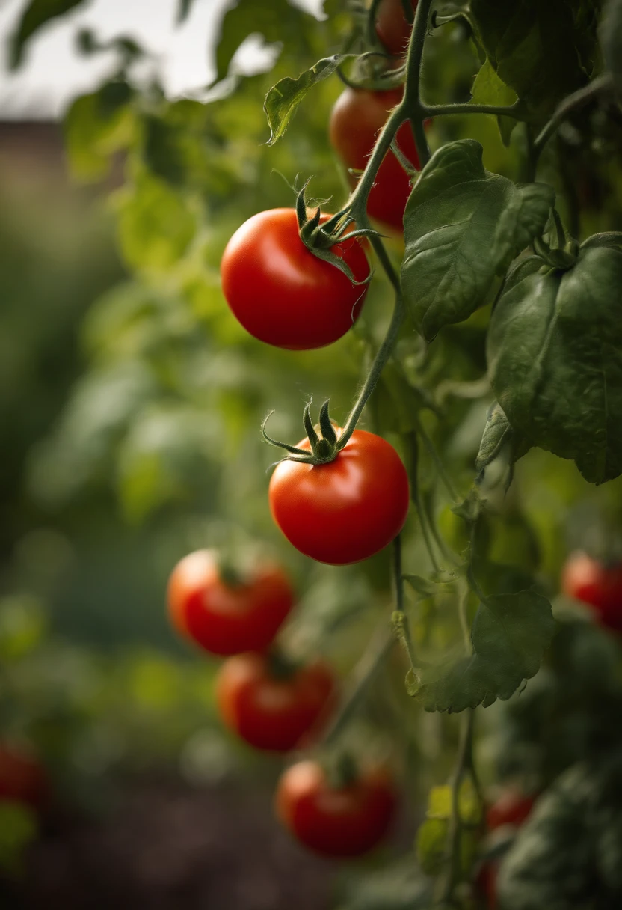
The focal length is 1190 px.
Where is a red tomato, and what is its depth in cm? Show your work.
Pixel: (291, 283)
Opposite edges: (229, 243), (353, 323)
Apparent size = sqrt((353 - 229)**2 + (323 - 243)**2) = 148 px
Actual size ~ 5.9 cm
Distance from the camera = focal length * actual size / apparent size = 1190 * 5.9 / 148 = 47.4 cm
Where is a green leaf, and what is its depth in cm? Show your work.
Pixel: (463, 234)
Opposite edges: (421, 332), (481, 147)
Apparent size = sqrt((481 - 421)**2 + (332 - 147)**2) = 194 px
Actual size ~ 7.3 cm
Distance from the camera = focal length * actual size / apparent size = 1190 * 7.3 / 194 = 44.8 cm
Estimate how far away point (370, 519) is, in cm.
47.3
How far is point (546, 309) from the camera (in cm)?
44.6
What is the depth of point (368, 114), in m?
0.53
